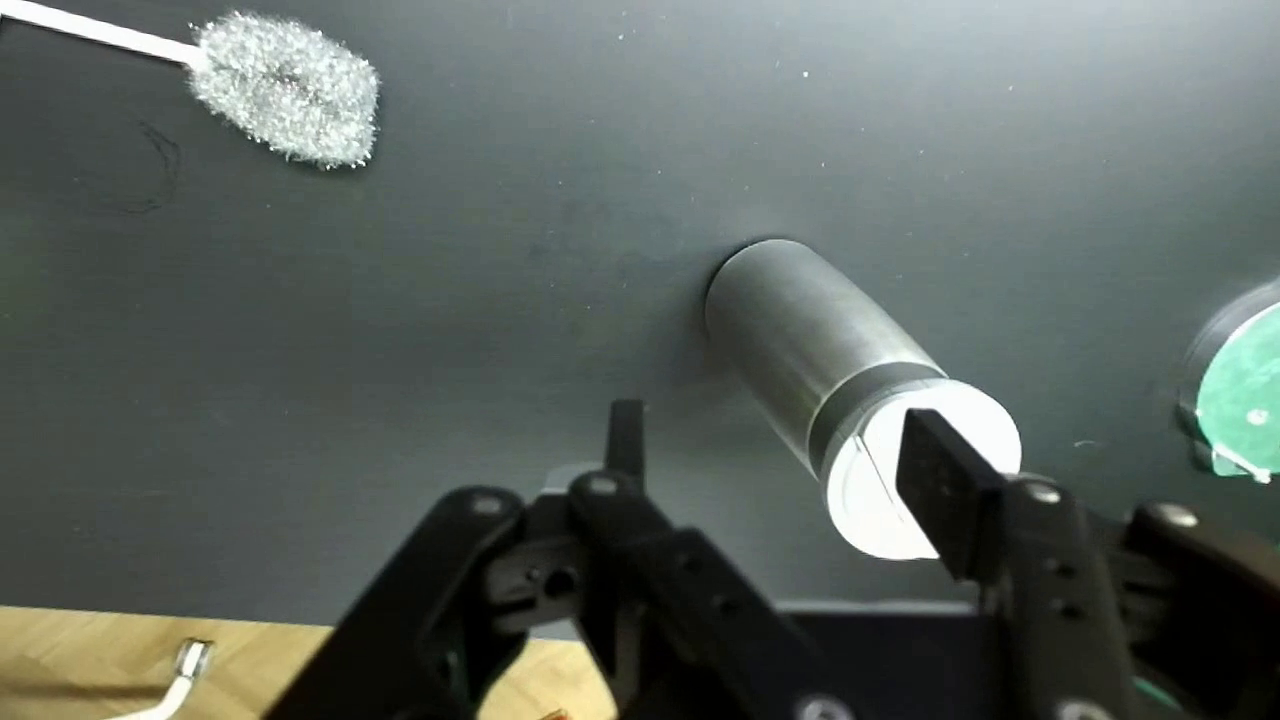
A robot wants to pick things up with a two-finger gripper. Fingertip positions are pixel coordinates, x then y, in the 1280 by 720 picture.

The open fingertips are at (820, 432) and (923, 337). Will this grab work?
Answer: No

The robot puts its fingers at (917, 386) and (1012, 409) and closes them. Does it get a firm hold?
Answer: No

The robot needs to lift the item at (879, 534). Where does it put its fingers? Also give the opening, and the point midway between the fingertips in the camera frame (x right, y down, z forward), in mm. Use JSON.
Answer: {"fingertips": [[769, 452], [920, 490]], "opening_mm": 82, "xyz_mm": [95, 51, 342]}

